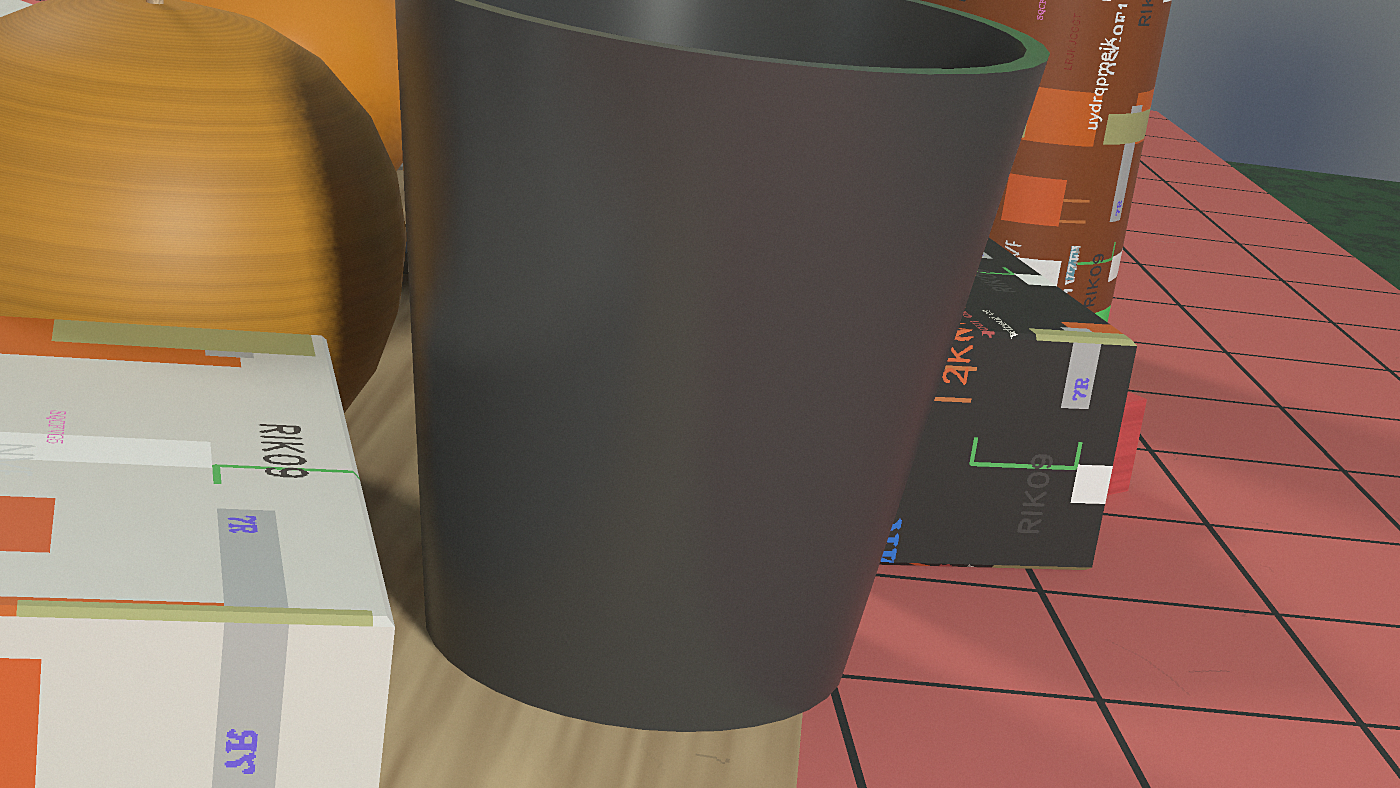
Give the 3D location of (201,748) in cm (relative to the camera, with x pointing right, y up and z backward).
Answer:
(-4.9, -3.5, -22.1)

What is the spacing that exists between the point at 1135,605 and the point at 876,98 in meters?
0.130

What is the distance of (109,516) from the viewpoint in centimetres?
23.6

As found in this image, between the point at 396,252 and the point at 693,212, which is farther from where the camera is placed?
the point at 396,252

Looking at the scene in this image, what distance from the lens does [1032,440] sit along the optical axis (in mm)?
356

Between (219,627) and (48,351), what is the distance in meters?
0.081

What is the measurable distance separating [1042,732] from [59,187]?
5.98 inches

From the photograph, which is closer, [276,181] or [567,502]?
[567,502]

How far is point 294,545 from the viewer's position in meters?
0.235

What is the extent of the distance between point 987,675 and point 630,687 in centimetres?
6.1

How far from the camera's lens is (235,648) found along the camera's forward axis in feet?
0.715

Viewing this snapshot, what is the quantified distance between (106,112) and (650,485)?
9.4 centimetres

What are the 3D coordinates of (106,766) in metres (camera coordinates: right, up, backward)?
(-0.058, -0.036, -0.219)

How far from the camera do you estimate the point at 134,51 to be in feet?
1.022

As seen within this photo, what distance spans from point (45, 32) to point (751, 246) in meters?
0.117

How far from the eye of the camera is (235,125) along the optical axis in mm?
310

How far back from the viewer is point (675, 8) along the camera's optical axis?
330 millimetres

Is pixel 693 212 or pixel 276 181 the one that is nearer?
pixel 693 212

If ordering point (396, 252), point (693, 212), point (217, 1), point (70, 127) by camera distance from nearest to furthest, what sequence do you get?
1. point (693, 212)
2. point (70, 127)
3. point (396, 252)
4. point (217, 1)

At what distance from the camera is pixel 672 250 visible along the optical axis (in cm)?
26.1

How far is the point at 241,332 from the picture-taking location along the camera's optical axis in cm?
30.2

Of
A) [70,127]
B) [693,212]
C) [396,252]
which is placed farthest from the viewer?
[396,252]

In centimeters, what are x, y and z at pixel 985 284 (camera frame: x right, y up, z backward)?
(4.8, 1.8, -37.6)
